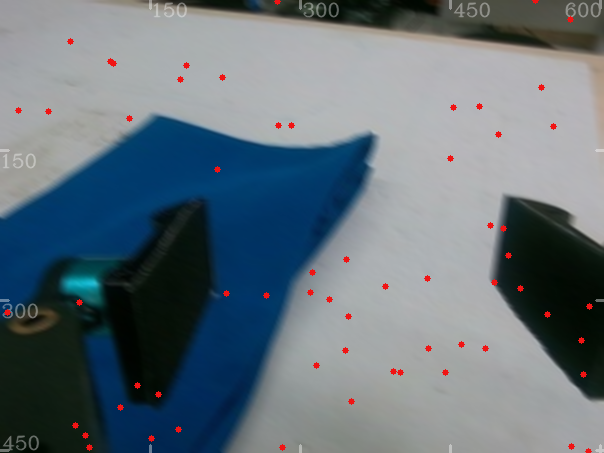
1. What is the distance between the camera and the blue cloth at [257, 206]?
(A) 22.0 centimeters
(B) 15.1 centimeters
A
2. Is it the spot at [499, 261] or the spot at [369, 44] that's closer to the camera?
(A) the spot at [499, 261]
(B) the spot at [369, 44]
A
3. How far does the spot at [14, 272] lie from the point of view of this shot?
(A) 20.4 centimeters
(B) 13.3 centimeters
A
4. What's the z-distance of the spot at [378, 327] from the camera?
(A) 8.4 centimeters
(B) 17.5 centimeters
B
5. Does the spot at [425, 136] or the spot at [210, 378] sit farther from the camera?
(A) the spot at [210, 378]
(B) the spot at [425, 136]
B
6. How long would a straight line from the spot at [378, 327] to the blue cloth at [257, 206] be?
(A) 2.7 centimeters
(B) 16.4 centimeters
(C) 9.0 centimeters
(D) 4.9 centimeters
C
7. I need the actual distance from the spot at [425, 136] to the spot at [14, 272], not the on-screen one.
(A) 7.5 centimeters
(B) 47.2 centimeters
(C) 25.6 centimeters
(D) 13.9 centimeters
C
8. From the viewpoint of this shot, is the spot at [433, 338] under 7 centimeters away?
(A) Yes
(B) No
B
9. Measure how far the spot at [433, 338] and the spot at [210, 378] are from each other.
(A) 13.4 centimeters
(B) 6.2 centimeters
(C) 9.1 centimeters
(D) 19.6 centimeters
C
